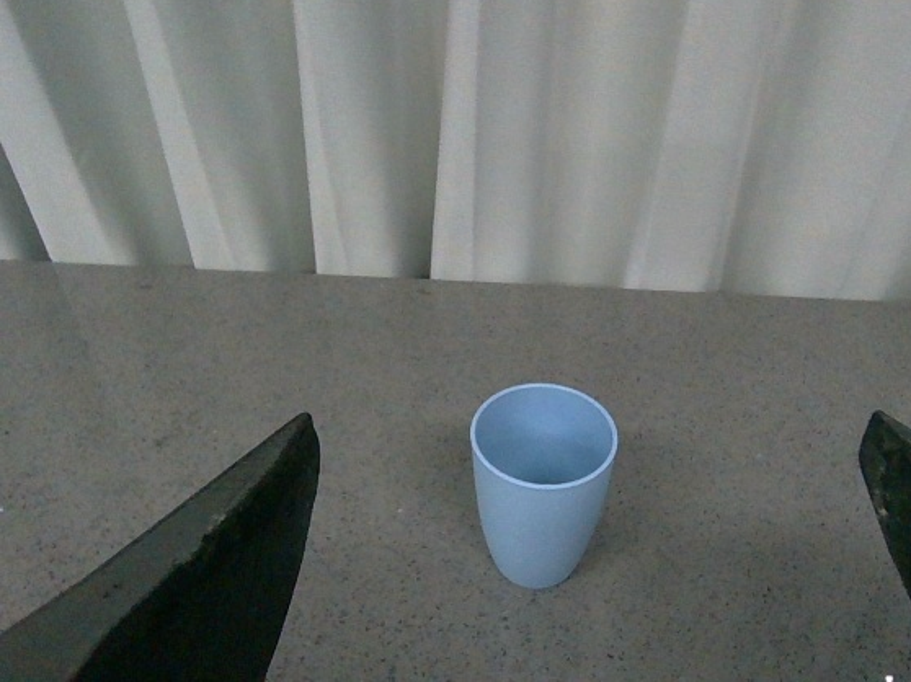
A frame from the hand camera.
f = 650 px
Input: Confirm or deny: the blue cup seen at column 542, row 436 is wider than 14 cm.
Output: no
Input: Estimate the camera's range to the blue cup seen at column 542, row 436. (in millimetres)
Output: The blue cup seen at column 542, row 436 sits about 392 mm away.
